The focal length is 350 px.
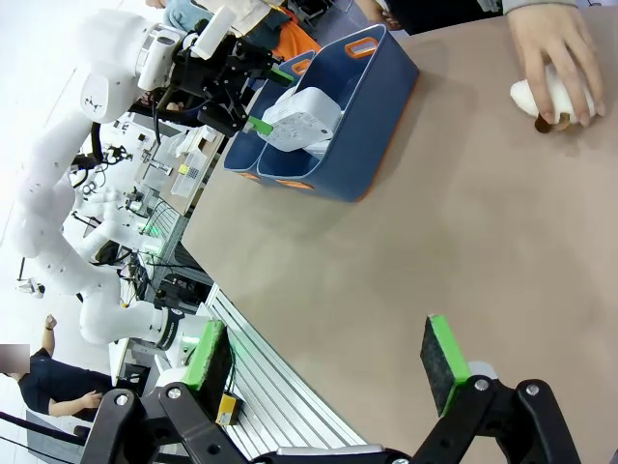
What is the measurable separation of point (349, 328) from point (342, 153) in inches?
8.58

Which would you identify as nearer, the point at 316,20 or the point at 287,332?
the point at 287,332

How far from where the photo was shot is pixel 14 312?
286.2 centimetres

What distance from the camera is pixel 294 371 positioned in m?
0.443

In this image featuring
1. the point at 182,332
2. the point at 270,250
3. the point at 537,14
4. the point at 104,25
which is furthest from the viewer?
the point at 182,332

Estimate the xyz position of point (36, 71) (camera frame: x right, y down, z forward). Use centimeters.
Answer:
(-378.8, -231.7, 330.1)

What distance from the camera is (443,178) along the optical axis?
1.264 feet

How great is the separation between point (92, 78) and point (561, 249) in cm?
59.6

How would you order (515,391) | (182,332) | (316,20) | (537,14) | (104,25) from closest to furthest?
(515,391), (537,14), (104,25), (182,332), (316,20)

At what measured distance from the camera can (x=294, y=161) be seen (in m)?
0.614

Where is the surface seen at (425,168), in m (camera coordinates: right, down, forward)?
(0.145, -0.087, 0.413)

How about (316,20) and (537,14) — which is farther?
(316,20)

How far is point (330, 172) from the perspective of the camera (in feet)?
1.431

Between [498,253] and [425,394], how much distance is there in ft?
0.494

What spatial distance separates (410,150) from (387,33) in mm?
180

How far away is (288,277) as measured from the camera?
1.769 feet

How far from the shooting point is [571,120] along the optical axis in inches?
9.95

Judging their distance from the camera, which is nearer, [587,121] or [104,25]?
[587,121]

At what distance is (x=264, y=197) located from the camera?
728mm

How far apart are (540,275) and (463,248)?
0.090m

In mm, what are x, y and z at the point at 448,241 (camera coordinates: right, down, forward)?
(147, 3, 349)

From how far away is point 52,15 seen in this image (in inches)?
121.92

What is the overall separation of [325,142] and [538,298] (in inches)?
14.53
